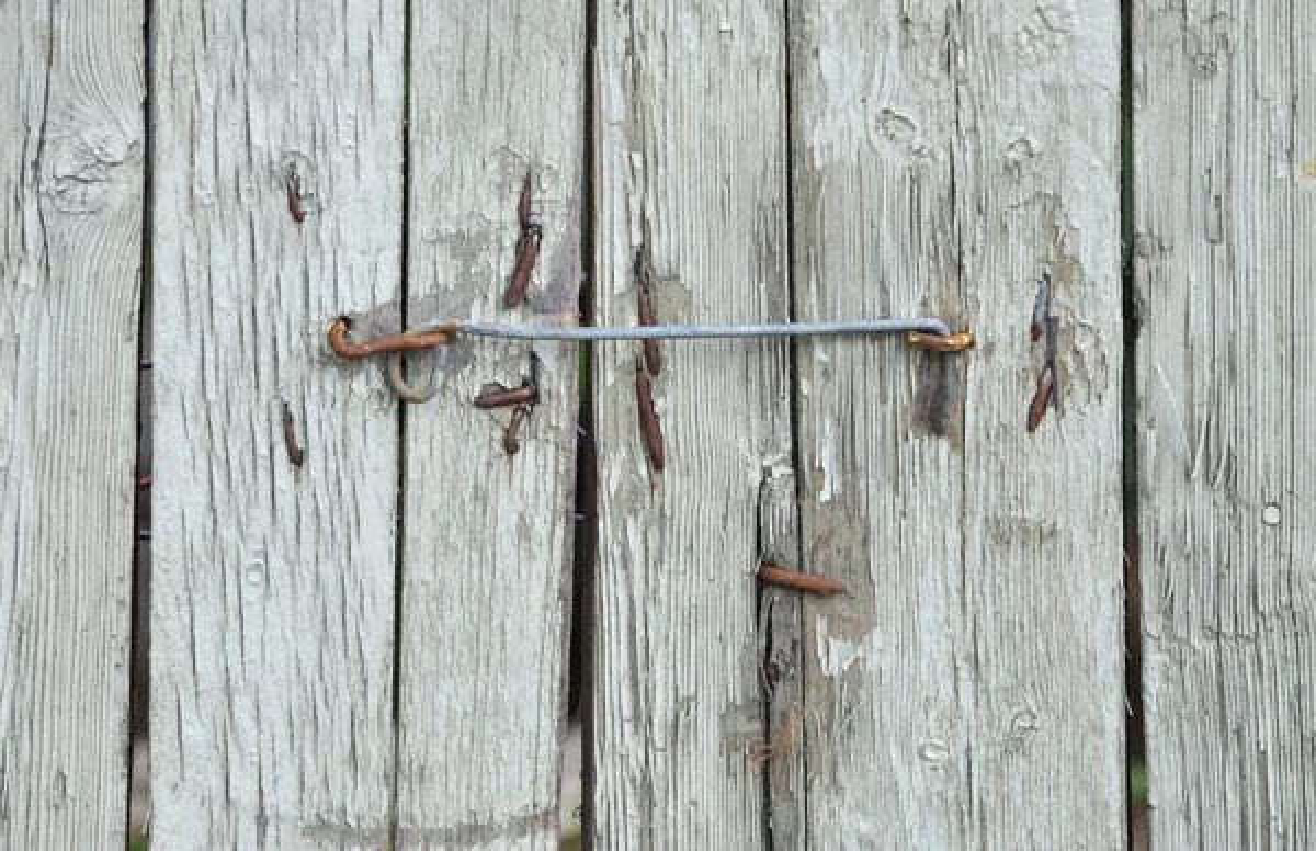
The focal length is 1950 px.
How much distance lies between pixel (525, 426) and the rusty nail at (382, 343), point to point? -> about 2.9 inches
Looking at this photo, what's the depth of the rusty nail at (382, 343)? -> about 33.2 inches
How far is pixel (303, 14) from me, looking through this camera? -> about 33.5 inches
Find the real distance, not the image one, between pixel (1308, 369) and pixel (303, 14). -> about 18.8 inches
